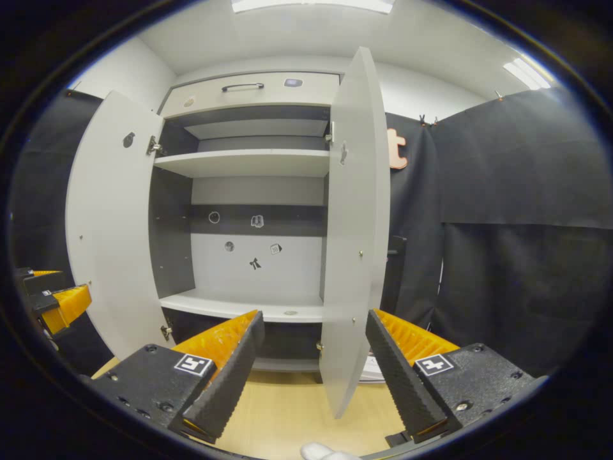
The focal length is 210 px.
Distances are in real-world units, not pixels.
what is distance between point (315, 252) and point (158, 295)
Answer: 22.1 inches.
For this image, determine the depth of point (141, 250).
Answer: 16.2 inches.
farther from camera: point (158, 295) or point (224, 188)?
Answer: Point (224, 188).
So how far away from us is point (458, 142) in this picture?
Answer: 29.8 inches.
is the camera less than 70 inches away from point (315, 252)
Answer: Yes.
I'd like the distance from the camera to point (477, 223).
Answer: 27.4 inches.
